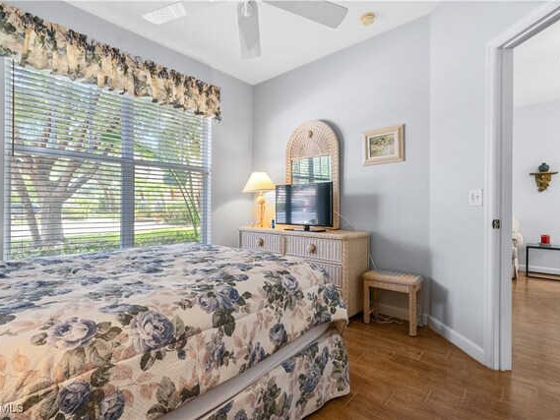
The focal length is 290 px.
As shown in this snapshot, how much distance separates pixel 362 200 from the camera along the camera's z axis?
10.1 ft

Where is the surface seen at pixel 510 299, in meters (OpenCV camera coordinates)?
(1.50, 0.59, 1.97)

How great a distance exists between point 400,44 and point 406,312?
2.52 m

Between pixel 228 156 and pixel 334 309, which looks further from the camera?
pixel 228 156

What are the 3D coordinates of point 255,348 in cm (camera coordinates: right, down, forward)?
(-9, 52, 110)

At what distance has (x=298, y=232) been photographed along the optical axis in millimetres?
2941

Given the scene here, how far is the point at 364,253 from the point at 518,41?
1.92m

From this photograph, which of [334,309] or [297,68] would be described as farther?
[297,68]

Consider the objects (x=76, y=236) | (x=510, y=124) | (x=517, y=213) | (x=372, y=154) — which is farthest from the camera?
(x=517, y=213)

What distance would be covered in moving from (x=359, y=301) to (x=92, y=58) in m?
3.21

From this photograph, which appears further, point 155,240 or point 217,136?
point 217,136

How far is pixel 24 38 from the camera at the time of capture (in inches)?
81.9

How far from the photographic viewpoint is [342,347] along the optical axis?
63.4 inches

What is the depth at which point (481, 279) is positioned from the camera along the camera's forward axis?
6.74 feet

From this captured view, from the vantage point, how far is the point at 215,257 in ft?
5.39

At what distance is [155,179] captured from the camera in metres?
3.00

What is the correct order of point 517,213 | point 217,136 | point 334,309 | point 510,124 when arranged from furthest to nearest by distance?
point 517,213
point 217,136
point 510,124
point 334,309

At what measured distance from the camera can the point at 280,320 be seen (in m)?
1.23

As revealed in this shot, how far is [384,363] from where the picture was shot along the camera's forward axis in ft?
6.56

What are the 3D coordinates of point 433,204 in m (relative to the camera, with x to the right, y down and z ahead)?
(1.32, -0.05, 2.57)

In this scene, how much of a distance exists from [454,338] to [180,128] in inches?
127

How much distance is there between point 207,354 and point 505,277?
198 cm

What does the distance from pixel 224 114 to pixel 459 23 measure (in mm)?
2500
